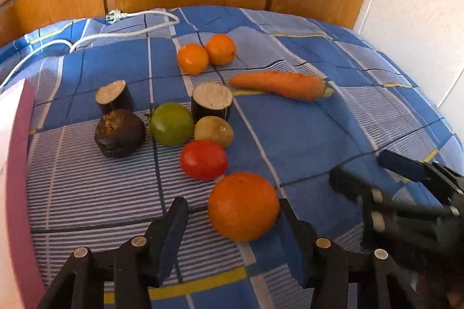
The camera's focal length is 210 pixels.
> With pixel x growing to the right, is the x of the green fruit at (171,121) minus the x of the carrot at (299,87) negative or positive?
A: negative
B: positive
A
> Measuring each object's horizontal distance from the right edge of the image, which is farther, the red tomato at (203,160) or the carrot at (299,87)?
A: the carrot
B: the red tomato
B
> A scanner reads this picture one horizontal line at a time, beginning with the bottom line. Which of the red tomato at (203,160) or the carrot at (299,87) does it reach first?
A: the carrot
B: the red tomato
B
